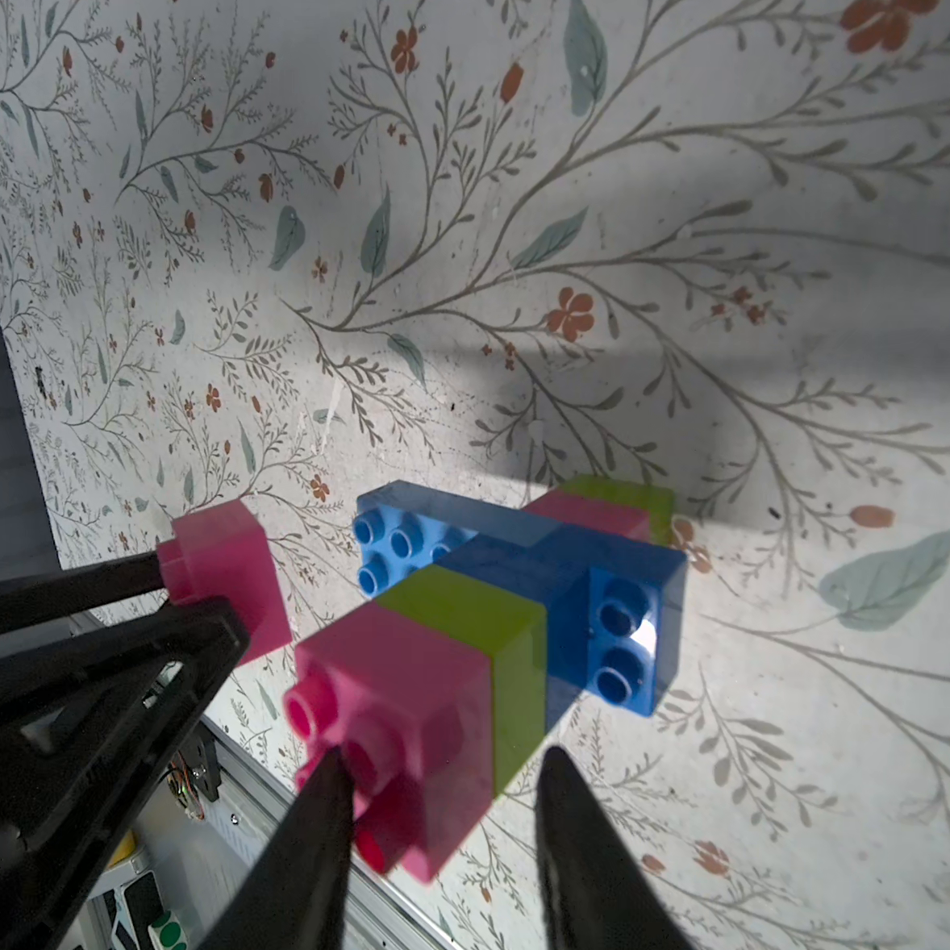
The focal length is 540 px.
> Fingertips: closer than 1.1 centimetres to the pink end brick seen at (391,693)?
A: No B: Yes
A
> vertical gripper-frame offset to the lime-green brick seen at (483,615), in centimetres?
1.6 centimetres up
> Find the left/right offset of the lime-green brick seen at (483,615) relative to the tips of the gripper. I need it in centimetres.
0.5 centimetres right
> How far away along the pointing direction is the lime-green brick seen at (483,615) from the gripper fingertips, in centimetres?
2.0 centimetres
